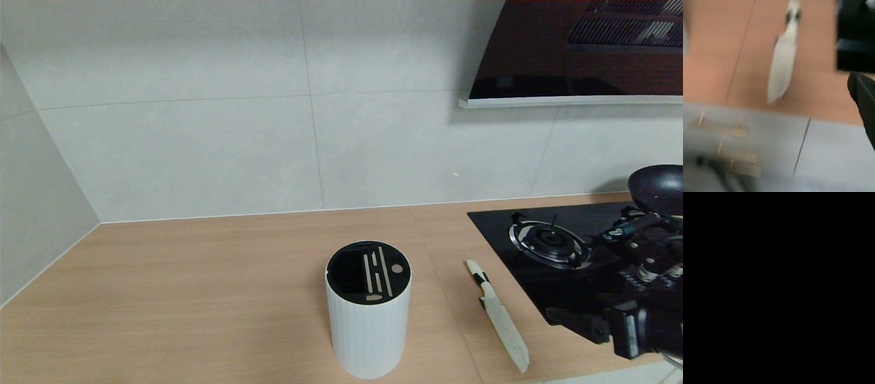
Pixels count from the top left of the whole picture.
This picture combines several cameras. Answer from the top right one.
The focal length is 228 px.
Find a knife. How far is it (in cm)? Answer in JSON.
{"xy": [783, 56], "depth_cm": 43.6}
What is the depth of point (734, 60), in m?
0.46
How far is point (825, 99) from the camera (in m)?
0.40
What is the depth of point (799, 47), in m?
0.46
